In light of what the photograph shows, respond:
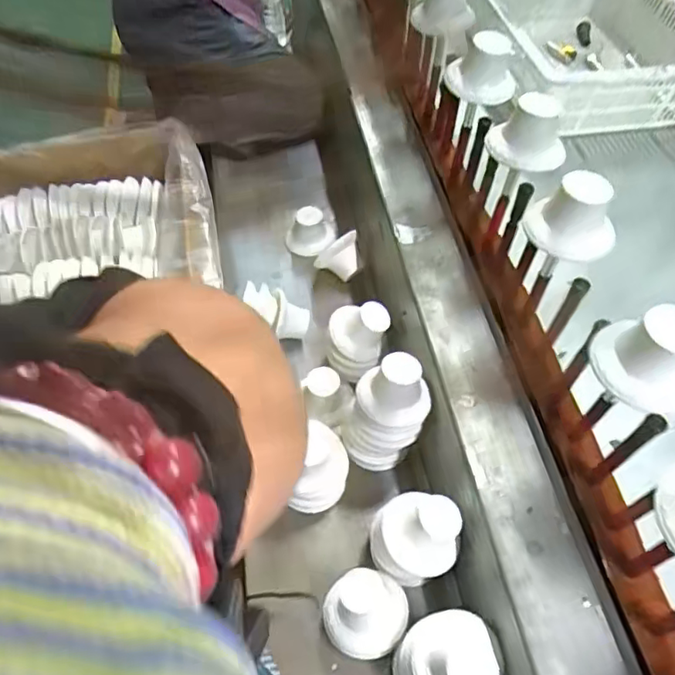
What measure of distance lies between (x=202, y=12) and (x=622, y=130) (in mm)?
815

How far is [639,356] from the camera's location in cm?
49.9

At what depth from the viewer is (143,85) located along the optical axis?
1.338 metres

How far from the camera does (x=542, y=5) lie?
1172 mm

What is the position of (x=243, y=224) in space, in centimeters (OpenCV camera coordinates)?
(-19.8, -23.9, 122.6)

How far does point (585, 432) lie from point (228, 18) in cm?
102.5

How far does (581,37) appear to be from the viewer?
1136 mm

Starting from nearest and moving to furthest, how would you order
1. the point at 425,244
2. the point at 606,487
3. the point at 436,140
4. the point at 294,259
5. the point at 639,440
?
the point at 639,440
the point at 606,487
the point at 425,244
the point at 436,140
the point at 294,259

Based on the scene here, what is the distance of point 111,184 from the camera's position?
3.235ft

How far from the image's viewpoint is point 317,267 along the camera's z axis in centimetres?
103.8

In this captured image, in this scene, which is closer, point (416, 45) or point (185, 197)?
point (185, 197)

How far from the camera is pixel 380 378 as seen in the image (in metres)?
0.724

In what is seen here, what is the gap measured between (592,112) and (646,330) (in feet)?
1.992

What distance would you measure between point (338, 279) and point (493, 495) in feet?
1.695

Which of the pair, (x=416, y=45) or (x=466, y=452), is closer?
(x=466, y=452)

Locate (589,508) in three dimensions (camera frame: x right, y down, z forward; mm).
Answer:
(274, 186, 633)

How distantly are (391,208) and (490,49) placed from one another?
266 mm

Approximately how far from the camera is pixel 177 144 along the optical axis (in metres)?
0.872

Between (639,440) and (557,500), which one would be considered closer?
(639,440)

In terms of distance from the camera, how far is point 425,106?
1009 millimetres

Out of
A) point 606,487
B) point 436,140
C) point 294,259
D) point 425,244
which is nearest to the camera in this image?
point 606,487

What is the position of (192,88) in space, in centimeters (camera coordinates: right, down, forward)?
(-32.5, -56.0, 130.6)

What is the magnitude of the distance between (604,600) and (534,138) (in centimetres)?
50.0
